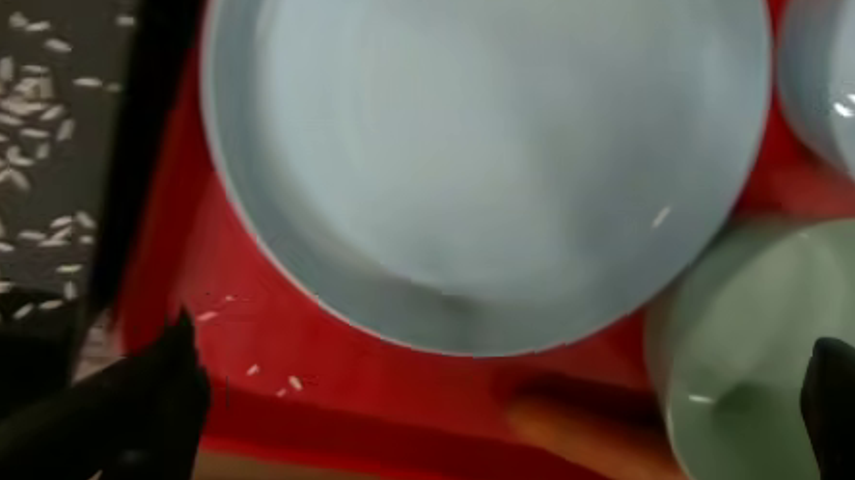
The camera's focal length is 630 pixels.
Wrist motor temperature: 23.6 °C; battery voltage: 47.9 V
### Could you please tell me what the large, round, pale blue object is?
A plate

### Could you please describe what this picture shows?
A large pale blue plate and a pale green cup sit in a red tray, with part of another pale dish at the top right and white, rice-like grains scattered on a dark surface to the left.

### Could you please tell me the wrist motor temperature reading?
The wrist motor temperature is 23.6 °C.

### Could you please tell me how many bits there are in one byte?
Eight bits

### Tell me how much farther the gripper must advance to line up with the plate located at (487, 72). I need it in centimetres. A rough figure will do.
14 centimetres

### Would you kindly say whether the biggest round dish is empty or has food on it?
The biggest round dish is empty.

